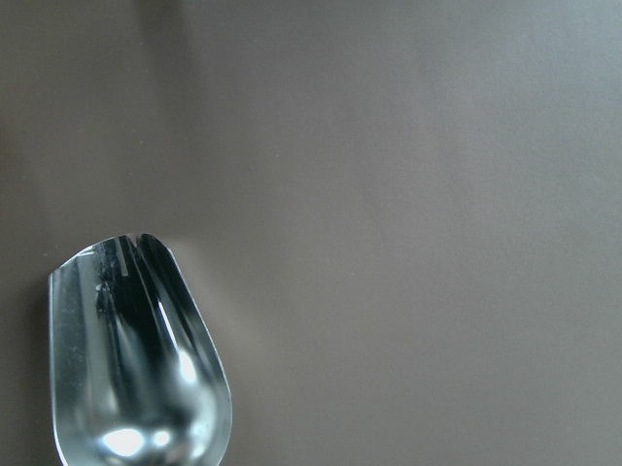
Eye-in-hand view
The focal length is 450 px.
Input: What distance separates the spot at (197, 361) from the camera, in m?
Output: The depth is 0.261 metres.
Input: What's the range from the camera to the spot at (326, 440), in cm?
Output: It's roughly 28.9 centimetres from the lens.
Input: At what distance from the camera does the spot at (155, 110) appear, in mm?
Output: It's about 264 millimetres away.
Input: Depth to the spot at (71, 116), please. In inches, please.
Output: Somewhere near 10.3 inches.
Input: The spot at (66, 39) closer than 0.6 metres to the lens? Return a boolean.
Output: True
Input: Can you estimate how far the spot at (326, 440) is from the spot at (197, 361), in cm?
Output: Around 10.0 centimetres, point to point.
